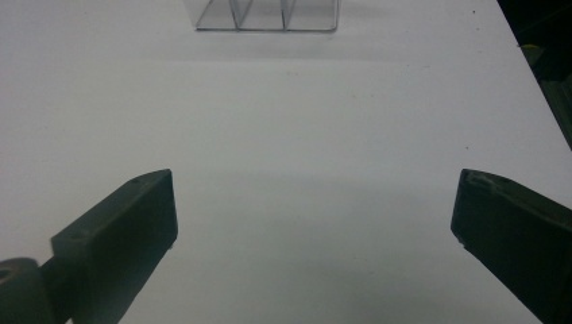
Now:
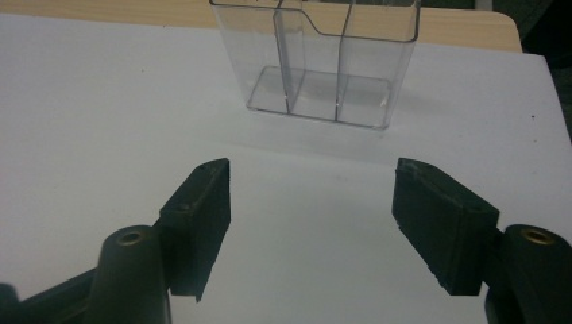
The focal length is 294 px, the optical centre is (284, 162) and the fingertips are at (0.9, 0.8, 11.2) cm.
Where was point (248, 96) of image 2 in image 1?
[197, 19]
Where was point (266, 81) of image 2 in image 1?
out of view
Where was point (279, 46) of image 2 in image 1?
out of view
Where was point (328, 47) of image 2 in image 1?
out of view
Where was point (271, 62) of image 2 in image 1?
out of view
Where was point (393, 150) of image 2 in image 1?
[343, 48]
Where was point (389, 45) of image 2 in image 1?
out of view
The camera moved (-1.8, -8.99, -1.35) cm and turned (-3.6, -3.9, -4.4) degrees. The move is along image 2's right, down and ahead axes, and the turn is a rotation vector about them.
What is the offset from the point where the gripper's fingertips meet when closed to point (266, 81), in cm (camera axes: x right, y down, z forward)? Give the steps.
Match in image 1: out of view, so can't triangulate
Depth by eye ≈ 23.0 cm
Right of the camera = (x - centre x) · depth / focal length = (266 - 284) · 23.0 / 294 = -1.4 cm
Down from the camera = (y - centre y) · depth / focal length = (81 - 162) · 23.0 / 294 = -6.3 cm
Offset = (right, down, depth) - fingertips = (-1.4, -6.3, 23.0) - (0.9, 0.8, 11.2) = (-2.3, -7.1, 11.8) cm
Between the fingers? no
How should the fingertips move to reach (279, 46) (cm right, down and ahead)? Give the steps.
Match in image 1: out of view, so can't triangulate
Depth by eye ≈ 19.3 cm
Right of the camera = (x - centre x) · depth / focal length = (279 - 284) · 19.3 / 294 = -0.3 cm
Down from the camera = (y - centre y) · depth / focal length = (46 - 162) · 19.3 / 294 = -7.6 cm
Offset = (right, down, depth) - fingertips = (-0.3, -7.6, 19.3) - (0.9, 0.8, 11.2) = (-1.2, -8.4, 8.1) cm
Between the fingers? no
